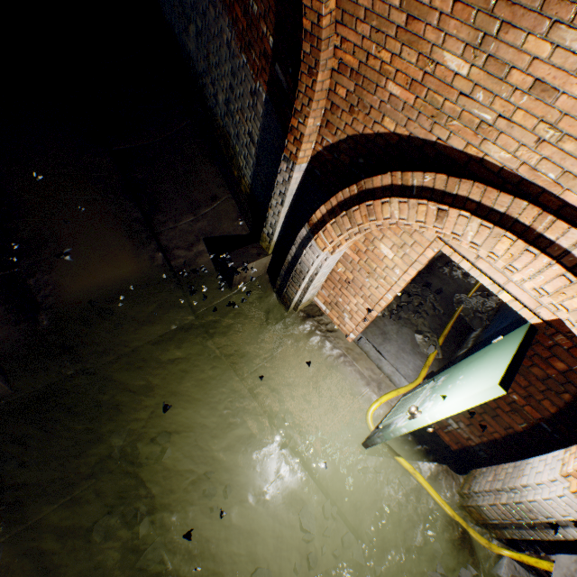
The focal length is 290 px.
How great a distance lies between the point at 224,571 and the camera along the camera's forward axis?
295 cm

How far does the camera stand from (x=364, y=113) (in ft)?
9.06

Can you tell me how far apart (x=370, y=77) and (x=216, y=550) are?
15.9 ft

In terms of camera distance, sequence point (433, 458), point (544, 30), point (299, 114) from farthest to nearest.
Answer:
point (433, 458) > point (299, 114) > point (544, 30)

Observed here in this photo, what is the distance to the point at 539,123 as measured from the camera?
177 cm

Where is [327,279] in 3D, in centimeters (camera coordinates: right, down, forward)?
(60, -14, 442)

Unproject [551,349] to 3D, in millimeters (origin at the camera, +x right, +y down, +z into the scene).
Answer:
(2414, 559, 2650)

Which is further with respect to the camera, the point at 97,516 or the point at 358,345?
the point at 358,345

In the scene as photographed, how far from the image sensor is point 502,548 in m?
3.40

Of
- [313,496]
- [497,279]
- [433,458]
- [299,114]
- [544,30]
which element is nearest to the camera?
[544,30]

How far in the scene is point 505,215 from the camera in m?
2.14

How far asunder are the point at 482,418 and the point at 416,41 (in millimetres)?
3833

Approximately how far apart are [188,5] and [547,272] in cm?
548

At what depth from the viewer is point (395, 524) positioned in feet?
11.1

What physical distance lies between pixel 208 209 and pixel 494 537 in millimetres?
5933

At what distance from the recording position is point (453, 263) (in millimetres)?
6832

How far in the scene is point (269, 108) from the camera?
3.75 meters

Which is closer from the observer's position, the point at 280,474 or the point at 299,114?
the point at 299,114

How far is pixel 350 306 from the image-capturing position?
429 centimetres

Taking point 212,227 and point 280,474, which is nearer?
point 280,474

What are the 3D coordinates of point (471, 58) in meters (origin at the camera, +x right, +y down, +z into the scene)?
(1.15, -1.45, 1.81)

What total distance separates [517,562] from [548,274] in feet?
11.9

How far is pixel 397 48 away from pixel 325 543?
4.88 m
